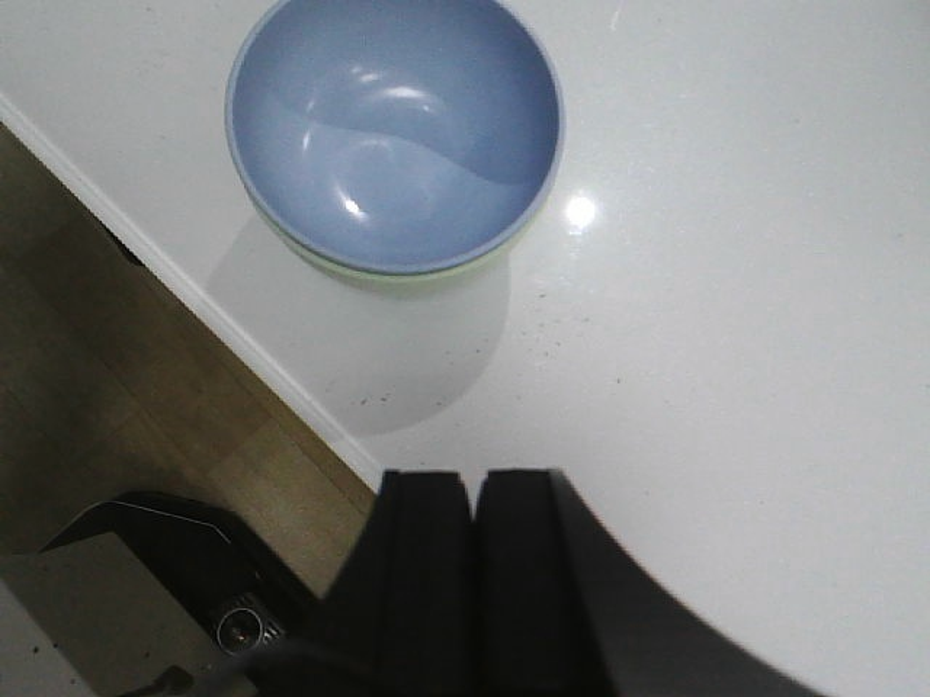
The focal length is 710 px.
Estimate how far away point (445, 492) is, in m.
0.103
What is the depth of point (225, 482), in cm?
102.6
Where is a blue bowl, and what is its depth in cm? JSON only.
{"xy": [395, 124], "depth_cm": 34.9}
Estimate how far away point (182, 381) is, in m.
1.078
